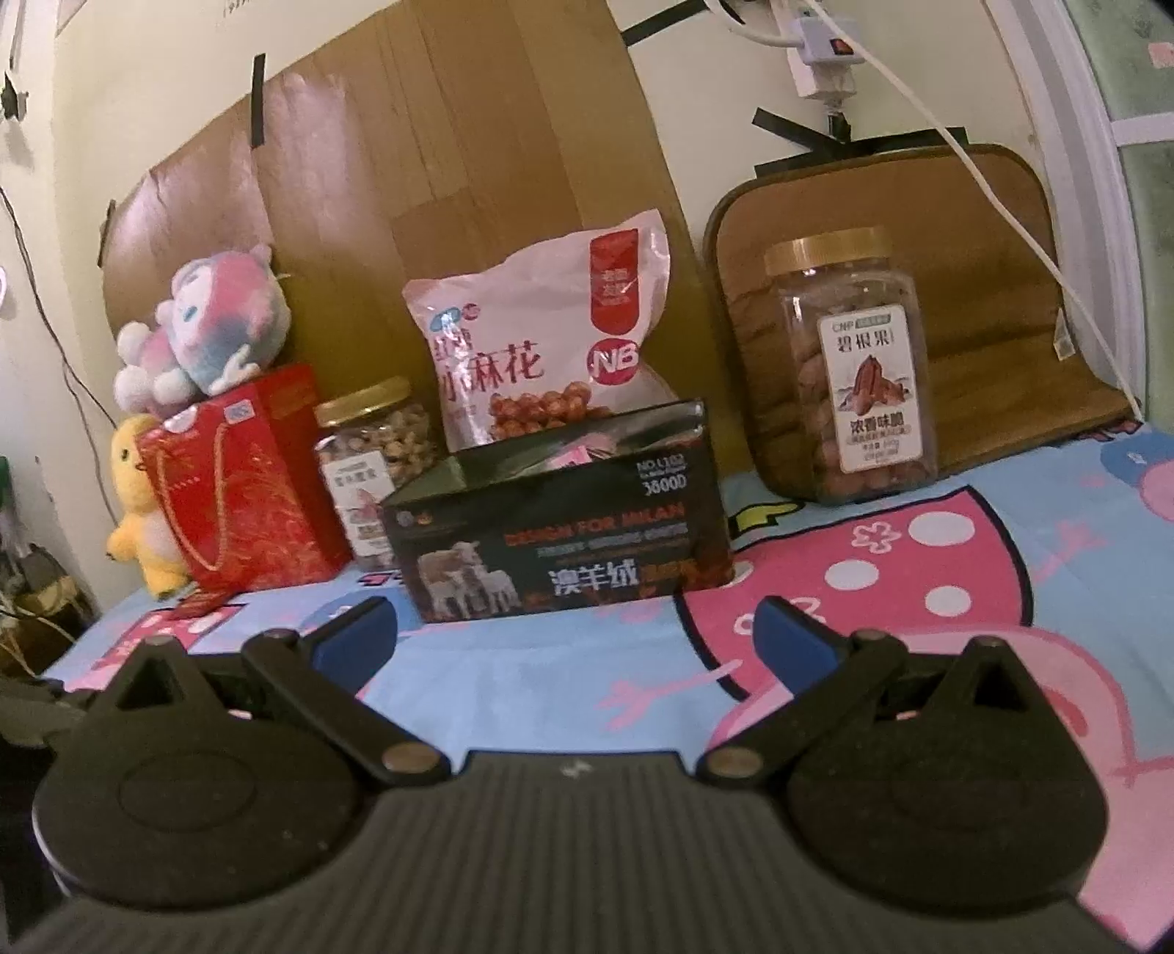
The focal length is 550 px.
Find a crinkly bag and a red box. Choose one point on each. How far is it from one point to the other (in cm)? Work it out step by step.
Crinkly bag: pixel (536, 343), depth ≈ 42.2 cm
Red box: pixel (234, 475), depth ≈ 43.2 cm
Offset across the image ≈ 29.9 cm
Depth offset = 43.2 - 42.2 = 1.0 cm
Straight-line distance = sqrt(offset across the image^2 + depth offset^2) = sqrt(29.9^2 + 1.0^2) = 29.9 cm
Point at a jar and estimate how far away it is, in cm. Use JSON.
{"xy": [850, 310], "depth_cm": 28.3}
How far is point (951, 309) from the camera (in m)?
0.388
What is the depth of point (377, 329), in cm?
50.7
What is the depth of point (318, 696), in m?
0.067
